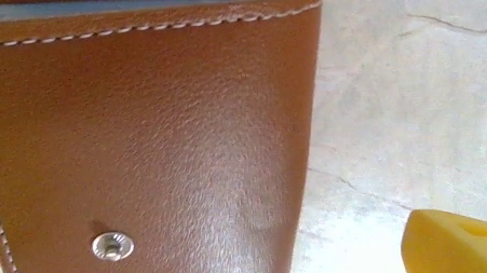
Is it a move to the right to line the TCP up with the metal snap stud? no
